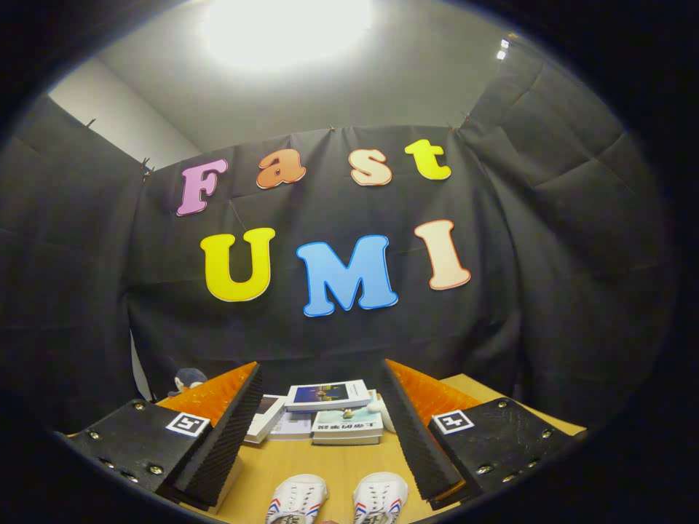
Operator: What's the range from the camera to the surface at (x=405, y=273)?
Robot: 36.4 inches
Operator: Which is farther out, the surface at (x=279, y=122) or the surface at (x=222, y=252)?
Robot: The surface at (x=279, y=122)
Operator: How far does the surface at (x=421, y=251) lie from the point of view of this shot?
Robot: 36.9 inches
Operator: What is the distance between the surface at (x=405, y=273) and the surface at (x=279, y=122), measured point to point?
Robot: 85.3 inches
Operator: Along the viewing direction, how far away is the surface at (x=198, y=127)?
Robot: 68.0 inches
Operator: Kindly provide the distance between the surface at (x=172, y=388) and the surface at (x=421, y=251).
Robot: 53.5 inches
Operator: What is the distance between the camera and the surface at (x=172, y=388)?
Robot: 29.6 inches
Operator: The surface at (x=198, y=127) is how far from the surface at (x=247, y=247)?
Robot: 81.0 inches
